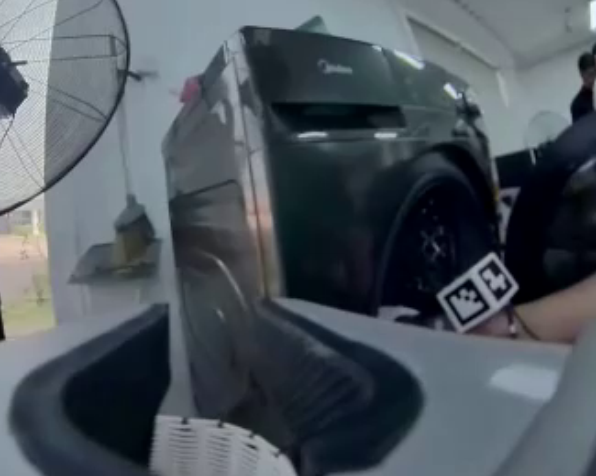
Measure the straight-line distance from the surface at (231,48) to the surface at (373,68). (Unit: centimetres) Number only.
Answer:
18.2
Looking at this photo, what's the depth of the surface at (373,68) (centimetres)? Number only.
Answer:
31.7
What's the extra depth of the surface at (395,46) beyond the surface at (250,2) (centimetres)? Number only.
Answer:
74.6
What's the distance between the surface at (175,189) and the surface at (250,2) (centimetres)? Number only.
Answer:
115.9
